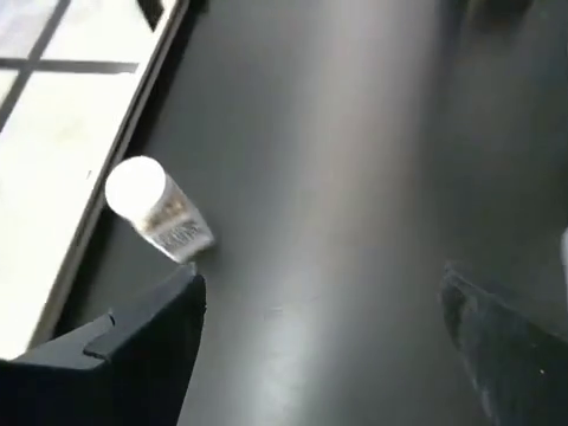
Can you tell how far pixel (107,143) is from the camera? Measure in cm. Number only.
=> 41.9
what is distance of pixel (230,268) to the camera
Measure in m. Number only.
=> 0.354
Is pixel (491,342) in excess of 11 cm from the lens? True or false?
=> false
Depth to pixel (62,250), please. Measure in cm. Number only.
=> 37.3
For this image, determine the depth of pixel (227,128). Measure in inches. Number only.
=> 16.7
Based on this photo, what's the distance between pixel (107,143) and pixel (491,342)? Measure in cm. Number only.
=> 42.5
